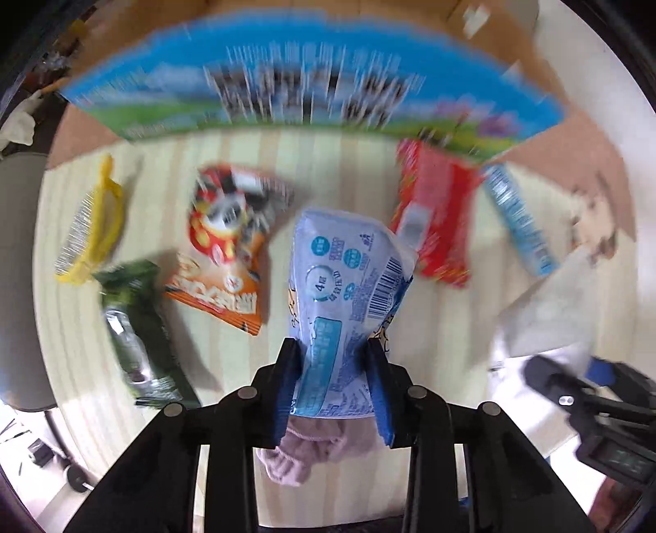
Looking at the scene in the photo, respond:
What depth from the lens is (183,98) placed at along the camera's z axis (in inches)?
4.35

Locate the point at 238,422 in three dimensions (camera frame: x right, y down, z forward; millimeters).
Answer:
(-27, 42, 61)

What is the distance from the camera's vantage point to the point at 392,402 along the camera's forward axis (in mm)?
75

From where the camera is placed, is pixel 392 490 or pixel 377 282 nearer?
pixel 377 282

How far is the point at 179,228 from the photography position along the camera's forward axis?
16.4cm

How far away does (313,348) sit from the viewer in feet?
0.356

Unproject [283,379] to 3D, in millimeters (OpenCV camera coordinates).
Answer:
(-17, 38, 88)

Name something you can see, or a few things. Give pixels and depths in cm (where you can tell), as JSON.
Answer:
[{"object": "striped tabletop", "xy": [246, 361], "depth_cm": 17.0}, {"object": "pinkish cloth", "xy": [303, 451]}, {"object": "yellow-edged packet", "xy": [90, 234]}, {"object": "light blue tissue pack", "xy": [349, 287], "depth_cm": 10.6}, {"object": "orange snack bag", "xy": [229, 242], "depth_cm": 16.0}, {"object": "dark green packet", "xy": [135, 328], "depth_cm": 13.6}]

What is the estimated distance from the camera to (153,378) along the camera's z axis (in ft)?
0.453

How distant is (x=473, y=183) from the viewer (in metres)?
0.172

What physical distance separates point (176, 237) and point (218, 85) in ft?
0.373

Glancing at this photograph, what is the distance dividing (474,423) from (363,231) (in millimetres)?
87

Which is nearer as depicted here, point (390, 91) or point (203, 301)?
point (390, 91)

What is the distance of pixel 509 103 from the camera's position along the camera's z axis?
0.322ft

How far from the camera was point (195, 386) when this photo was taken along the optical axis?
0.544 ft

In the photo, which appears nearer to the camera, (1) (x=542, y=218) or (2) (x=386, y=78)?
(2) (x=386, y=78)

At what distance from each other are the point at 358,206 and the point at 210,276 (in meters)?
0.118

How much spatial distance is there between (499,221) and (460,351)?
0.125 meters
